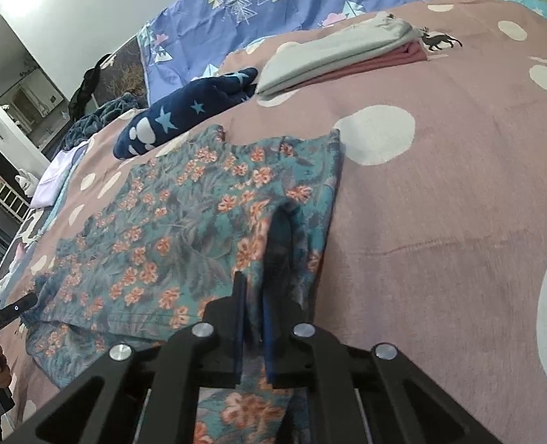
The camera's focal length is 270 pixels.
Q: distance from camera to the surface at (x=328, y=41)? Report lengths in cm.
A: about 31.5 cm
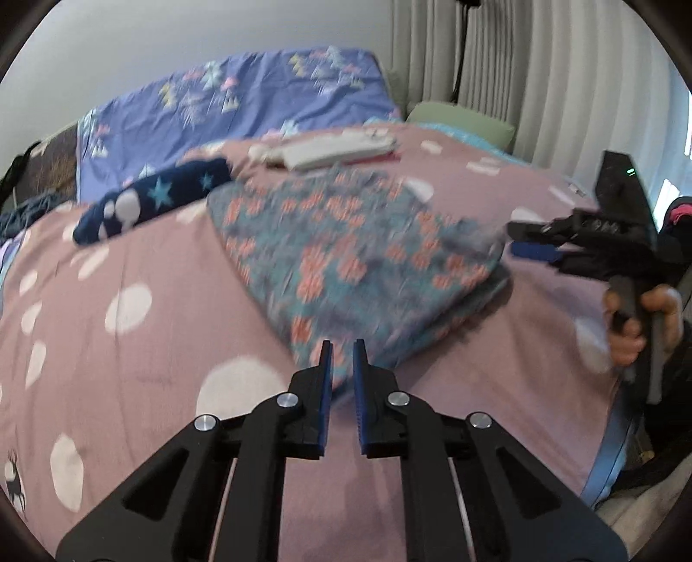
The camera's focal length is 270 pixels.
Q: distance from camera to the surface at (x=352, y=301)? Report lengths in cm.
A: about 17.4 cm
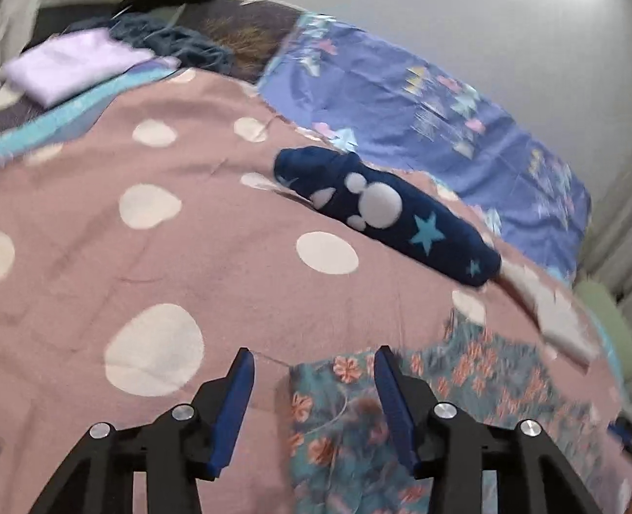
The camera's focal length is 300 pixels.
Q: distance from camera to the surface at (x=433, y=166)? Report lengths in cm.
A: about 91.7 cm
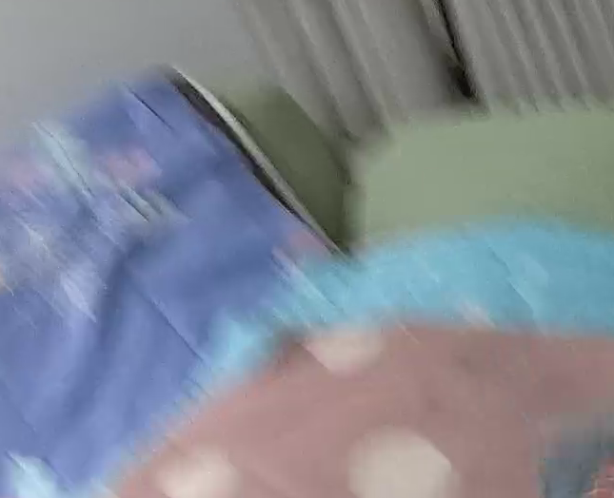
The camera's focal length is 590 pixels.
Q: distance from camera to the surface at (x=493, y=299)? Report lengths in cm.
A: about 47.6 cm
